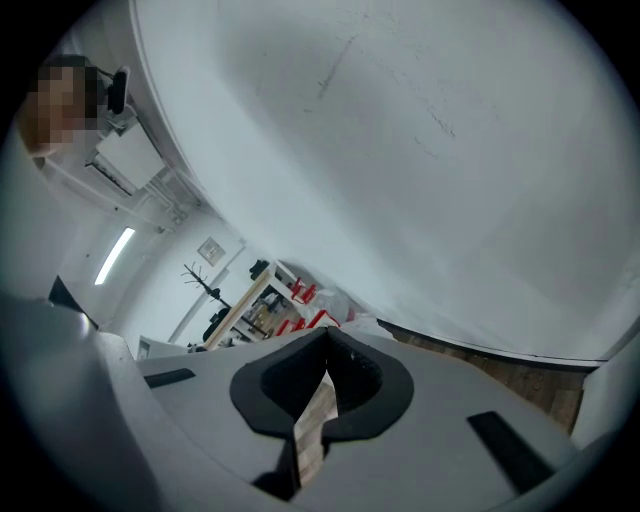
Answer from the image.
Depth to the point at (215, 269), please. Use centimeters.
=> It's roughly 257 cm from the lens.
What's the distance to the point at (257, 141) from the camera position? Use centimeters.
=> It's about 30 cm away.
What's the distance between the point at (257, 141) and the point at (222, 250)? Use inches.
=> Just about 118 in.
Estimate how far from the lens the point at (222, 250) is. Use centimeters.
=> I'd estimate 264 cm.
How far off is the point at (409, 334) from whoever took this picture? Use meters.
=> About 0.65 m from the camera.
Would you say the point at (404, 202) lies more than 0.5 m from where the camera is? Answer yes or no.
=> no
